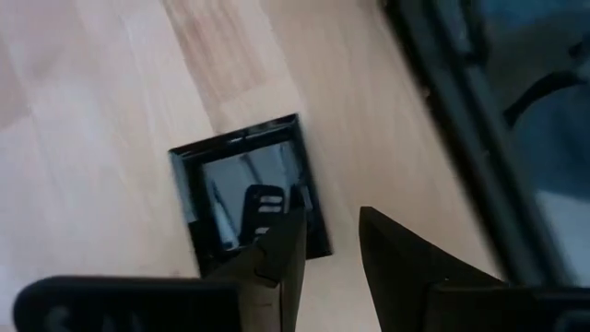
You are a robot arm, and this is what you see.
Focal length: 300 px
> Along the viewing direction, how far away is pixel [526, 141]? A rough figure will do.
Pixel [526, 141] sits 13 cm from the camera.
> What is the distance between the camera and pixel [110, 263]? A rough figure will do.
The camera is separated from pixel [110, 263] by 15 cm.
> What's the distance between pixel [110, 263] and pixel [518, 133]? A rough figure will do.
The segment joining pixel [110, 263] and pixel [518, 133] has a length of 21 cm.
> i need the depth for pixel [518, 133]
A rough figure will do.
From the lens, pixel [518, 133] is about 13 cm away.
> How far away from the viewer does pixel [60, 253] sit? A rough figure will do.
The z-distance from the camera to pixel [60, 253] is 16 cm.
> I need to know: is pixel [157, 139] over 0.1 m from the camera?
Yes.
